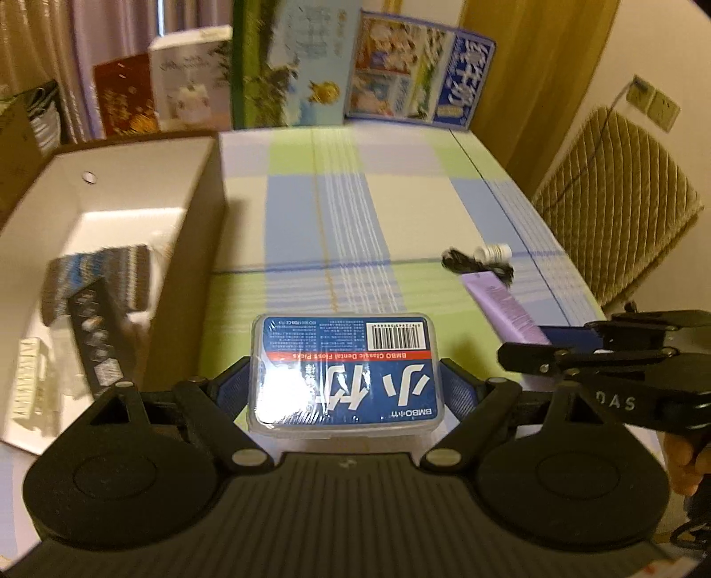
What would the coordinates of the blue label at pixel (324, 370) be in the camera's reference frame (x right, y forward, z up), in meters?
[-0.009, 0.129, -0.035]
